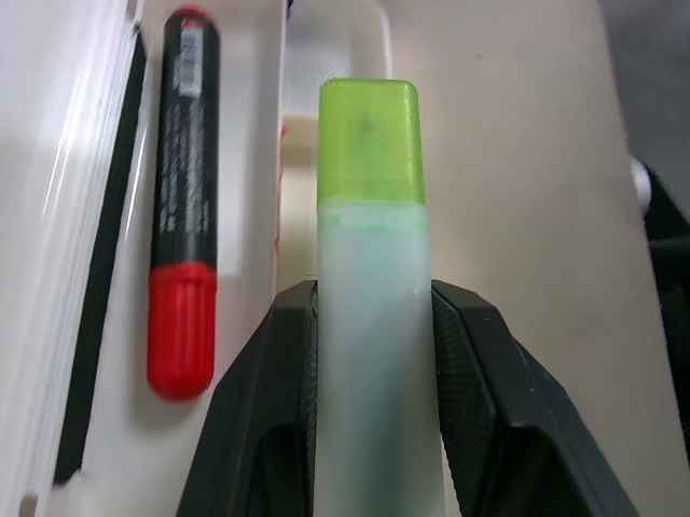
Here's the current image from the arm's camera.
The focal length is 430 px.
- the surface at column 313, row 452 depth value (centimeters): 7
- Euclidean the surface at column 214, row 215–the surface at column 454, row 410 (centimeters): 9
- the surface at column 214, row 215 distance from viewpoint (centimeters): 13
